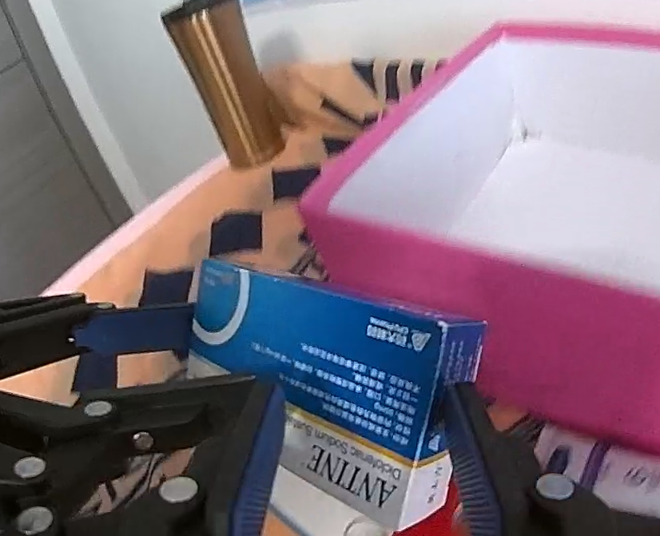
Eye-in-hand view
**How far are pixel <601, 379> and pixel <185, 366> from each other, in cm? Round it.**
about 25 cm

**What is the distance between the camera and pixel <185, 366>, in cm? Round it.**
about 32 cm

**Estimate, in the real 3D scene, the distance from pixel <53, 489> to pixel <274, 200>. (in cm) Round it.**
about 39 cm

**what is distance between pixel <48, 248> and pixel <288, 176>
(in cm) Round it.**
about 116 cm

**Is it pixel <48, 248> or pixel <274, 200> that's closer to the camera?**
pixel <274, 200>

**Quick one: pixel <601, 379> or pixel <288, 176>, which is farther out from the camera?**
pixel <288, 176>

**What's the depth of pixel <53, 489> in this frame, in cm? Round it.**
about 8 cm

